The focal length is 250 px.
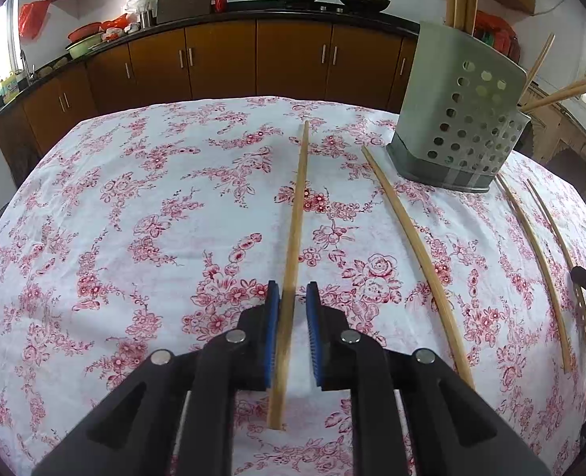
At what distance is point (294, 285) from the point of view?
0.439 feet

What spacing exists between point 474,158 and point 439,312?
0.150 meters

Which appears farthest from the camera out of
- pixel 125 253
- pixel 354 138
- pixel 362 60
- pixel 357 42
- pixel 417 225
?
pixel 362 60

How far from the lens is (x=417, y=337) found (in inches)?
4.60

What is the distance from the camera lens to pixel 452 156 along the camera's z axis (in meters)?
0.175

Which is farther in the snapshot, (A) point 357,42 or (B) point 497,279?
(A) point 357,42

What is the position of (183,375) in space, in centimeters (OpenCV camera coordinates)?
(-3.6, 4.5, 6.6)

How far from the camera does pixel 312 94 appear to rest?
3.882 feet

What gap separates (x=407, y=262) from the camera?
147mm

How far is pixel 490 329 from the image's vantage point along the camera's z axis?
0.117 meters

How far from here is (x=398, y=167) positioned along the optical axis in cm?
20.8

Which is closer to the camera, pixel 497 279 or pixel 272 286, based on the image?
pixel 272 286

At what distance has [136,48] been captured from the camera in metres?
0.836

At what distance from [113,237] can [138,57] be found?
1459 millimetres

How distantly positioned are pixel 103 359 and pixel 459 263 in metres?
0.240

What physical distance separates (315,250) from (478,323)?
0.123m

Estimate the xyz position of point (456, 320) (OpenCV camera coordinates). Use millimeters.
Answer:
(102, 53, 123)

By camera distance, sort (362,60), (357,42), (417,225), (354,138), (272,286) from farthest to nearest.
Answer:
(362,60), (357,42), (354,138), (417,225), (272,286)

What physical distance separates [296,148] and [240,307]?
154mm

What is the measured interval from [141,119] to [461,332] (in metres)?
0.403

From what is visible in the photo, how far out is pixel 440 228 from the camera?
16.8cm

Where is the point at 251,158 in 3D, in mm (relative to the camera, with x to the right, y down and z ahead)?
(-36, -69, 203)
